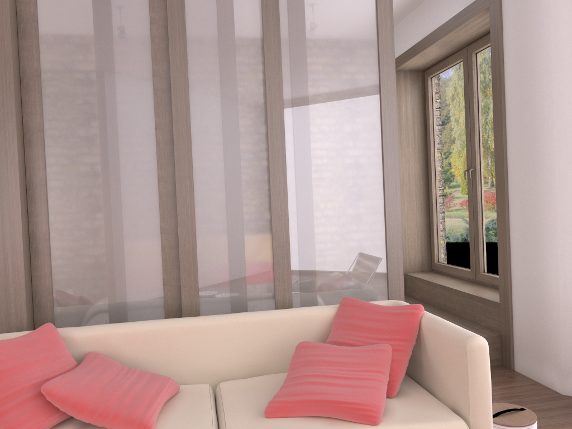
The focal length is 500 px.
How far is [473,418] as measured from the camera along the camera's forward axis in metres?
2.00

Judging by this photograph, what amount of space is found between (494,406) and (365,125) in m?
1.66

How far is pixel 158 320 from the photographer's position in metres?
2.56

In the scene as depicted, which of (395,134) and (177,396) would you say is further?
(395,134)

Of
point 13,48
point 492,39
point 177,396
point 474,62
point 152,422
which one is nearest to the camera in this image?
point 152,422

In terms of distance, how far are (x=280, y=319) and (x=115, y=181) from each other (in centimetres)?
121

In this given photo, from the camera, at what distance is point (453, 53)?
4.97 metres

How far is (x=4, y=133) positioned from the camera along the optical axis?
2.59 meters

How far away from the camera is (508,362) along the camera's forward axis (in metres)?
3.76

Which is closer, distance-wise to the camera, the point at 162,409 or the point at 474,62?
the point at 162,409

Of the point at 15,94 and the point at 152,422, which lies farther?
the point at 15,94

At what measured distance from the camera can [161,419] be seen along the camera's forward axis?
6.89ft

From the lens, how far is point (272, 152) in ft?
9.41

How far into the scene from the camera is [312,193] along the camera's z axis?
293 centimetres

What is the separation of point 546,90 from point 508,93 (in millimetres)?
395

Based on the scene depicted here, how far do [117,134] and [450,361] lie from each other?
6.90 feet

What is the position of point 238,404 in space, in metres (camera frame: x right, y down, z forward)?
(-0.21, 0.86, 2.24)

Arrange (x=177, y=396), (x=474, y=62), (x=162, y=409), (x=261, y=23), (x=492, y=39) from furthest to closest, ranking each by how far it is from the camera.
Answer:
(x=474, y=62) > (x=492, y=39) > (x=261, y=23) > (x=177, y=396) > (x=162, y=409)

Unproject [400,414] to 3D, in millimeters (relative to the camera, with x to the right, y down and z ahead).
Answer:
(475, 828, 2049)

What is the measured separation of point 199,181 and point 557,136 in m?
2.29

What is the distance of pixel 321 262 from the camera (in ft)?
9.67

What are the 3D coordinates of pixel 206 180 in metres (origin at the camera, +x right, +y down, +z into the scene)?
(-0.46, -0.20, 2.86)

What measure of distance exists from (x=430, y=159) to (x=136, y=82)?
366 centimetres
